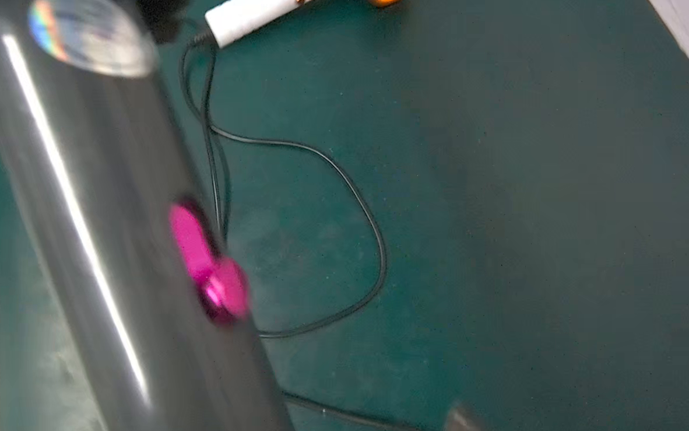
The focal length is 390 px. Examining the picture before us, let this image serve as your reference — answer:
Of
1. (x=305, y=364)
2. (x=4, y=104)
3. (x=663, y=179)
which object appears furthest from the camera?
(x=663, y=179)

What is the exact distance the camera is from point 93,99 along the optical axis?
63mm

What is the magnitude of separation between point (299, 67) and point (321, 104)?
0.158 ft

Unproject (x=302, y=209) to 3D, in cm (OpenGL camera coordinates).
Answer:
(-4.1, 0.6, -36.9)

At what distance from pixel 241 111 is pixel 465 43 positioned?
255 millimetres

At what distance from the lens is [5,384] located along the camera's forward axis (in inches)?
11.55

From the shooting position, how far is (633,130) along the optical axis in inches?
17.32

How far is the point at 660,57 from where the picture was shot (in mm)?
476

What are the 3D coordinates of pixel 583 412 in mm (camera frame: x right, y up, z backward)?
(188, -148, -349)

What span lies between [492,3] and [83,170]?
1.676 feet

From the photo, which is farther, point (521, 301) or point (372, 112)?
point (372, 112)

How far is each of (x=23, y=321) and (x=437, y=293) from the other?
1.190ft

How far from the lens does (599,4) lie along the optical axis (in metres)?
0.490

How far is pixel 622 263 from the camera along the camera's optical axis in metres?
0.393

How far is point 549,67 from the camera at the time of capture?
0.453 m

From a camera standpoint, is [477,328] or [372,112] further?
[372,112]

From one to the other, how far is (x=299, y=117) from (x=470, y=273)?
21.3 cm

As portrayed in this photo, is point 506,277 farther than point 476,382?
Yes

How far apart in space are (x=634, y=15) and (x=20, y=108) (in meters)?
0.607

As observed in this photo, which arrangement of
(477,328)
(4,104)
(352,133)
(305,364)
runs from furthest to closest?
(352,133)
(477,328)
(305,364)
(4,104)

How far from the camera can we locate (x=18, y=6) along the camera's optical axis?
5.9cm

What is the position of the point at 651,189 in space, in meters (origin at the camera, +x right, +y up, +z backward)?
(0.292, 0.024, -0.422)

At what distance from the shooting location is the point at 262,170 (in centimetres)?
37.6
